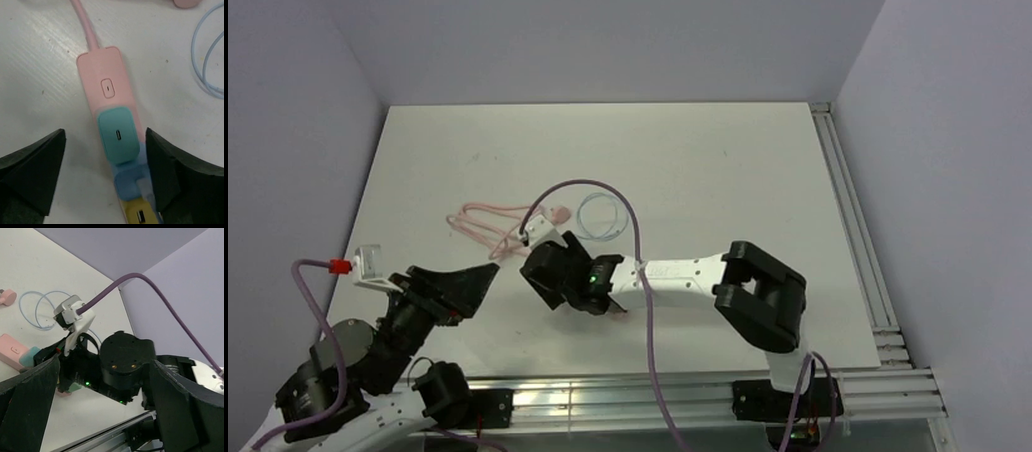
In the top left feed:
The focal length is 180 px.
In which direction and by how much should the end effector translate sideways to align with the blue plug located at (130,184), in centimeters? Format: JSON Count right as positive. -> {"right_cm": 2.1}
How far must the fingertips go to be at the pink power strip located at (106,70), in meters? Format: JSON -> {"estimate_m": 0.061}
